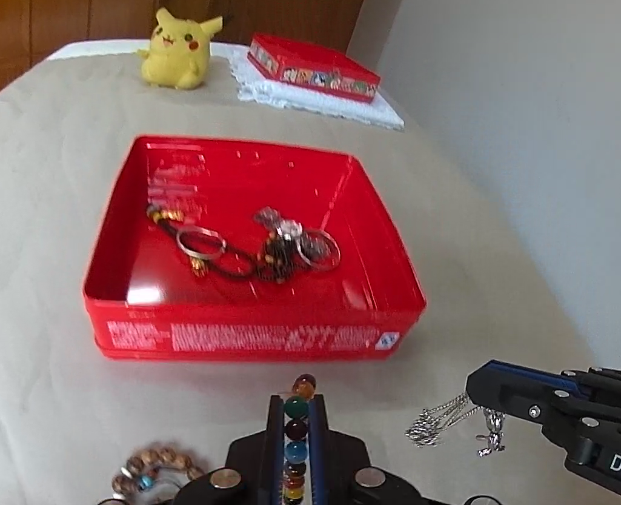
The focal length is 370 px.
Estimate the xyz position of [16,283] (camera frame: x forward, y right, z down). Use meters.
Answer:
(0.256, -0.263, 0.016)

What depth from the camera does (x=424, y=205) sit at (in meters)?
0.542

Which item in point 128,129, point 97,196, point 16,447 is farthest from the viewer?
point 128,129

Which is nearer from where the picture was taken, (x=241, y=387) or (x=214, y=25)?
(x=241, y=387)

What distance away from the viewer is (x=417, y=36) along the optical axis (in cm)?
169.7

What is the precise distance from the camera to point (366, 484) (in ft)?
0.222

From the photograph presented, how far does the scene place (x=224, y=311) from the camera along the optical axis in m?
0.225

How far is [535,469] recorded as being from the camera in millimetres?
259

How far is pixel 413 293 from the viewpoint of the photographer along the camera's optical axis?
292mm

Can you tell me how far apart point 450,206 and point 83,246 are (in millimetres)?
517

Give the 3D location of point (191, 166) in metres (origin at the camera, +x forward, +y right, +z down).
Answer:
(0.392, -0.131, -0.099)

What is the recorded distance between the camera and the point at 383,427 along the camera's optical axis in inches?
10.23

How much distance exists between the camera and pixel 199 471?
0.195 metres

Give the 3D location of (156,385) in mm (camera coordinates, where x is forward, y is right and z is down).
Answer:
(235, -110, 92)

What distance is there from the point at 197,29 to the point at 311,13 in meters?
2.204

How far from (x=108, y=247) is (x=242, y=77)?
58.4 centimetres

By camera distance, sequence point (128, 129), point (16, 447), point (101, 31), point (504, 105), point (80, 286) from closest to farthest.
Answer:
1. point (16, 447)
2. point (80, 286)
3. point (128, 129)
4. point (504, 105)
5. point (101, 31)

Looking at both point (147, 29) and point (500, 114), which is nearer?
point (500, 114)

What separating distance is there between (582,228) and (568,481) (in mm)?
882

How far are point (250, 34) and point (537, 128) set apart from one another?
2.072 m

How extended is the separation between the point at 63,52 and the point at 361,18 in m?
2.184

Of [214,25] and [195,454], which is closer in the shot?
[195,454]

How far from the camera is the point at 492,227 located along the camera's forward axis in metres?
0.574
